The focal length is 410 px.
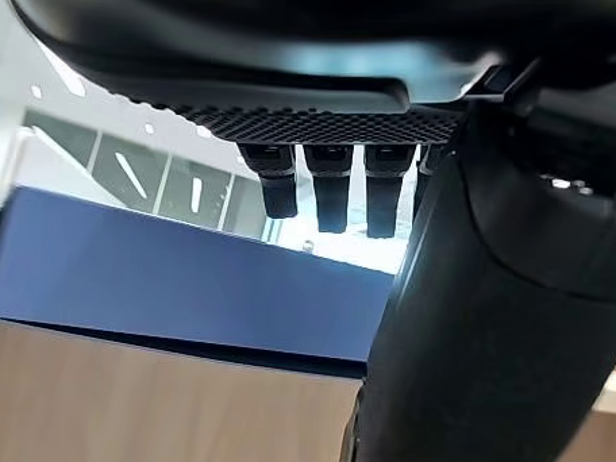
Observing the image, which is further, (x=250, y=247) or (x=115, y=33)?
(x=250, y=247)

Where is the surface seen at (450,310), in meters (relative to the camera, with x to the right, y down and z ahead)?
(0.023, 0.013, 0.063)

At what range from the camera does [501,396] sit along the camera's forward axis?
6.2 centimetres

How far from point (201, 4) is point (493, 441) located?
7.9cm

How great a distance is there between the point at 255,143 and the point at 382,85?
53mm

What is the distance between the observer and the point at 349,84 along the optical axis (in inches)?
2.47

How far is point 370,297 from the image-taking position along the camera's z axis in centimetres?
15.2

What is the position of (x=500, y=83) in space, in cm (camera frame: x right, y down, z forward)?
(2.8, -2.2, 5.6)

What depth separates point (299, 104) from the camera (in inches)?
2.69

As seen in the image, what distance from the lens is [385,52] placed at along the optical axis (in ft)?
0.179

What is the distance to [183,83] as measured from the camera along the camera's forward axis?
0.222 ft

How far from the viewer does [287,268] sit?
0.484 feet

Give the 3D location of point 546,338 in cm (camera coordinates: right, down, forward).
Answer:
(3.5, 1.6, 5.7)

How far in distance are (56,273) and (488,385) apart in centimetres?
12.0

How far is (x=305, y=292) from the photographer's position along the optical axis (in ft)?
0.489

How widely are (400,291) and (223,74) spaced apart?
0.047 meters

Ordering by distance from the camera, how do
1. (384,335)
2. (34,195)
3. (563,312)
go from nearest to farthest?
(563,312) < (384,335) < (34,195)

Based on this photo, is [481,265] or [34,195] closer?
[481,265]

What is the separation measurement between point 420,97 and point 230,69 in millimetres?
30

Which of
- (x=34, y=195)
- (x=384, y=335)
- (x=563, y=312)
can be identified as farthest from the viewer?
(x=34, y=195)

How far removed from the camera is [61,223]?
0.422 feet
